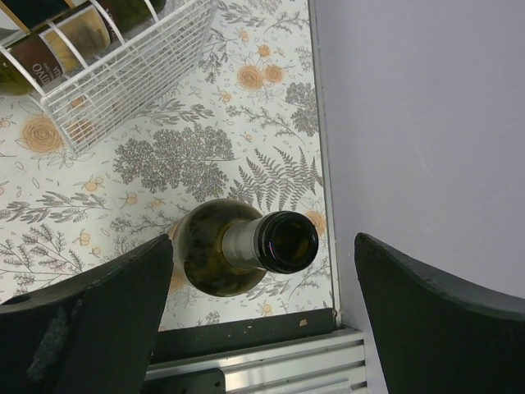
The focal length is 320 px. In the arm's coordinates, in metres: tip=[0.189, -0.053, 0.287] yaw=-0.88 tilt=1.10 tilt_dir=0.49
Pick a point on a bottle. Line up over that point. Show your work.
Bottle: pixel (226, 245)
Spot straight below the gripper: (261, 242)
Error right in the picture ~ -0.005 m
Error up in the picture ~ 0.002 m
Picture right, in the arm's axes = (cos(yaw), sin(yaw)) = (cos(-0.88), sin(-0.88)) = (0.637, -0.771)
Picture up, in the arm's axes = (-sin(yaw), cos(yaw)) = (0.771, 0.637)
Move = error right * picture right + error up * picture up = -0.005 * (0.637, -0.771) + 0.002 * (0.771, 0.637) = (-0.002, 0.005) m
Goal = tip + move = (0.189, -0.053) + (-0.002, 0.005) = (0.187, -0.048) m
Distance to move = sqrt((-0.002)**2 + 0.005**2) = 0.005 m
Lined up before the move (within 0.02 m)? 0.005 < 0.02, so yes
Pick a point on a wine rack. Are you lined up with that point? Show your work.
Wine rack: pixel (92, 100)
Spot straight below the gripper: (261, 242)
Error right in the picture ~ -0.105 m
Error up in the picture ~ 0.139 m
Picture right, in the arm's axes = (cos(yaw), sin(yaw)) = (cos(-0.88), sin(-0.88)) = (0.637, -0.771)
Picture up, in the arm's axes = (-sin(yaw), cos(yaw)) = (0.771, 0.637)
Move = error right * picture right + error up * picture up = -0.105 * (0.637, -0.771) + 0.139 * (0.771, 0.637) = (0.040, 0.169) m
Goal = tip + move = (0.189, -0.053) + (0.040, 0.169) = (0.229, 0.116) m
Distance to move = sqrt(0.040**2 + 0.169**2) = 0.174 m
Lined up (within 0.02 m)? 0.174 >= 0.02, so no
